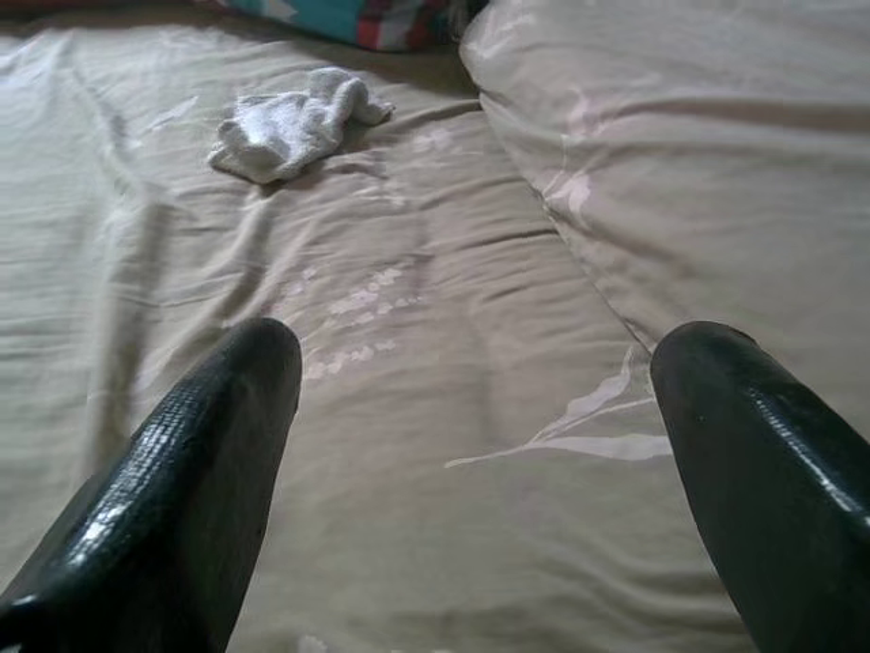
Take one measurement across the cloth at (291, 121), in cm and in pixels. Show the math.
Actual size ≈ 18.1 cm
Endpoints: (216, 169), (360, 79)
Size in pixels = sqrt((360 - 216)^2 + (169 - 79)^2) = 170 px
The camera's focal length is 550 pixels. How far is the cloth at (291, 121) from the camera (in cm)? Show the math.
Distance = focal length * actual size / size in pixels = 550 * 18.1 / 170 = 58.6 cm
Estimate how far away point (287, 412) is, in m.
0.098
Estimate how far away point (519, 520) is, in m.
0.298
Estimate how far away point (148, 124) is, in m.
0.617
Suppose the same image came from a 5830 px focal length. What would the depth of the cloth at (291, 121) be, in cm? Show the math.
Distance = focal length * actual size / size in pixels = 5830 * 18.1 / 170 = 620.7 cm
